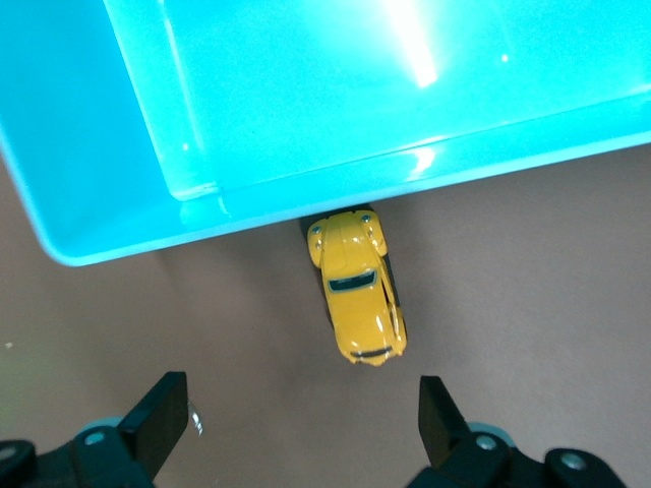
Operator: Suppose the yellow beetle car doesn't move. Would the gripper need to move left to come in line with it?
[a] Yes
[b] No
Robot: [b]
Operator: In the picture, would the yellow beetle car be moved right or left to get to the teal bin at (166,122)?
[a] left
[b] right
Robot: [a]
Operator: is the teal bin at (166,122) down or up from the yellow beetle car in the photo? choose one
[a] down
[b] up
Robot: [b]
